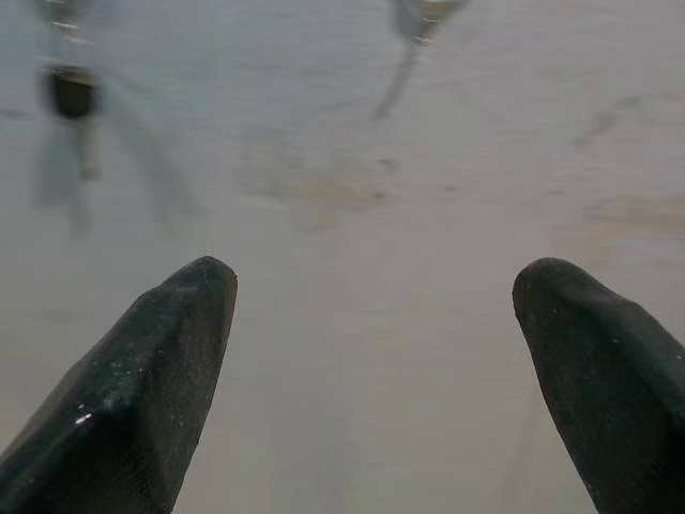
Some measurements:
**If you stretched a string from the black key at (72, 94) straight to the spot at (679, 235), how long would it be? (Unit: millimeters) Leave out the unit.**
456

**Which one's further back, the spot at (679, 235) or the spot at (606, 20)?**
spot at (679, 235)

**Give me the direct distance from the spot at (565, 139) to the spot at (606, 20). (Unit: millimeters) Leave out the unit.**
75

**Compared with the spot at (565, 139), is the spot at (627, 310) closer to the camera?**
yes

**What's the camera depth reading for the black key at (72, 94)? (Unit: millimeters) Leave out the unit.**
285

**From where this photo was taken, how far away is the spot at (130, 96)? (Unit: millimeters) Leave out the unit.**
305

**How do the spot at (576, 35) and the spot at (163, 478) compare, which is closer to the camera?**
spot at (163, 478)

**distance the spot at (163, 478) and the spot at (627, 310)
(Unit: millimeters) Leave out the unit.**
81

